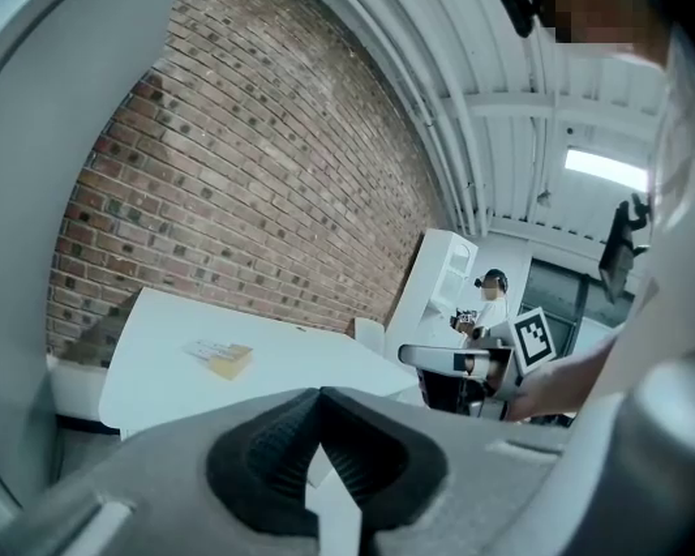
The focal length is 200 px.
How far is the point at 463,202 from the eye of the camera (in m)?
2.187

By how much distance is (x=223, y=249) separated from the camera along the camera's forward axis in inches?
27.49

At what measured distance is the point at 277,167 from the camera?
2.548 ft

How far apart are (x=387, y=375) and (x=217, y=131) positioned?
126.0cm

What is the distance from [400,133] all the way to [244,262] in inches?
58.73

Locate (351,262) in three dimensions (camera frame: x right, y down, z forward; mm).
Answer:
(26, -99, 1290)

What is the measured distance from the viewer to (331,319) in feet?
4.222

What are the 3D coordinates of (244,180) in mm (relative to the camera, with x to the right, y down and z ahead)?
(-404, -403, 692)

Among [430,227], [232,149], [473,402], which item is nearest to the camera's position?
[473,402]

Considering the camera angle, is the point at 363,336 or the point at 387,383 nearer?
the point at 387,383

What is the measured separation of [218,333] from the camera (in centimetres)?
49.9

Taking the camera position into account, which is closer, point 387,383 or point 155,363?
point 155,363

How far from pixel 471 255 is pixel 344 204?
183.8cm

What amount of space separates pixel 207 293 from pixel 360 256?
95.2 centimetres

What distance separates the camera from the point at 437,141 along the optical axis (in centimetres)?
153.8

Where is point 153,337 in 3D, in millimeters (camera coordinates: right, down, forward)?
(-428, 126, 300)

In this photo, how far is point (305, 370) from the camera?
21.77 inches

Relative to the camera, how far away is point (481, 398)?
196 mm

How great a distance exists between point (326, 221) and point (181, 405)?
39.49 inches

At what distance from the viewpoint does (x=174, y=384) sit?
0.747ft

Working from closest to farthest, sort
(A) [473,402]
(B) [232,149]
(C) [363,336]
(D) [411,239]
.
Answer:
(A) [473,402], (B) [232,149], (C) [363,336], (D) [411,239]

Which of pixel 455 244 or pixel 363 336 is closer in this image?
pixel 363 336

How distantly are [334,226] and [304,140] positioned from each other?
1.559 feet
